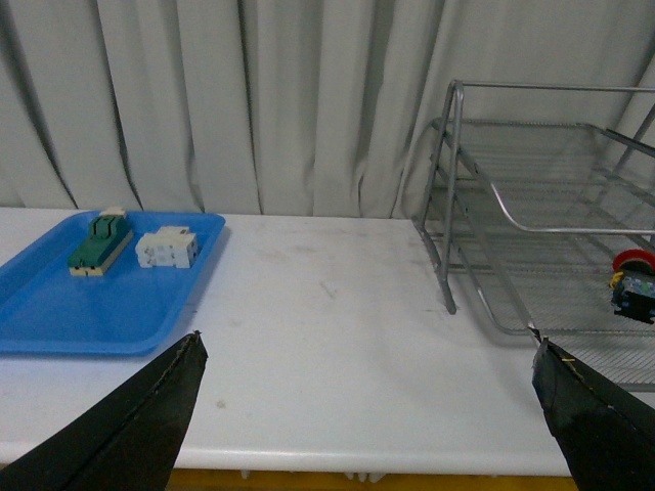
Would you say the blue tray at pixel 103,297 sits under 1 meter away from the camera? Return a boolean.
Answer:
True
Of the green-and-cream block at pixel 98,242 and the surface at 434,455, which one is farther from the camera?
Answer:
The green-and-cream block at pixel 98,242
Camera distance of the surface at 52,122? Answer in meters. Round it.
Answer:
~0.63 meters
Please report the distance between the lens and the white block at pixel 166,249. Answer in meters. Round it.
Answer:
~0.57 meters
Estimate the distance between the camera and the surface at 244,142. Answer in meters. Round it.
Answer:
~0.65 meters
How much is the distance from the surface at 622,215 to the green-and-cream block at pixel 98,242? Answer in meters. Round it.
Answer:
~0.79 meters
